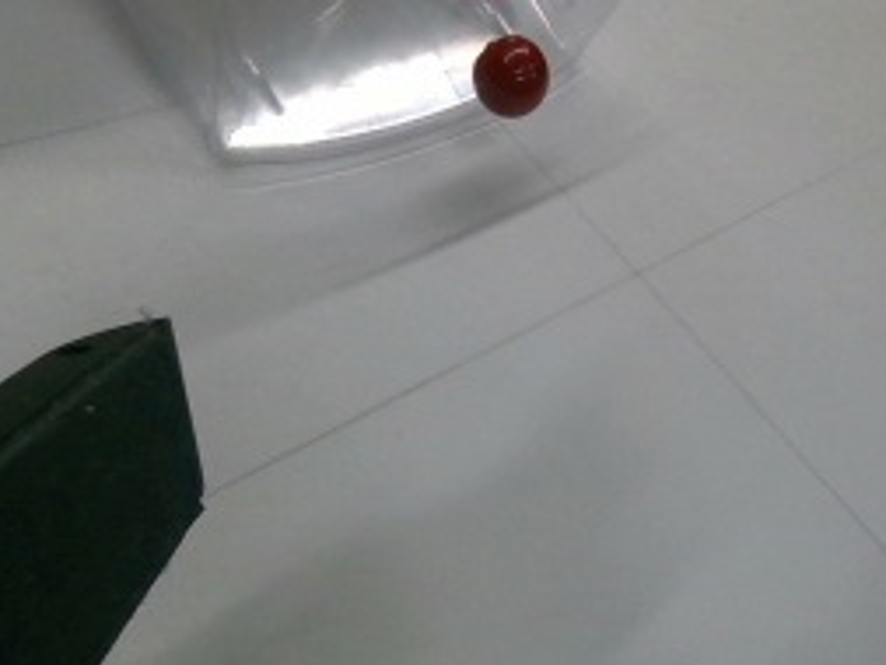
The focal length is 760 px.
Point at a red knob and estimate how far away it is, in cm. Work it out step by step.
Location: (509, 75)
Endpoints: (474, 77), (548, 77)
Size in the image = 548 - 474 = 74 px
Actual size: about 1.6 cm
Depth = focal length * actual size / size in the image = 760 * 1.6 / 74 = 16.4 cm
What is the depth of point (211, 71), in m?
0.19
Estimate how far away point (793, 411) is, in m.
0.18
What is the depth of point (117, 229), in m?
0.16
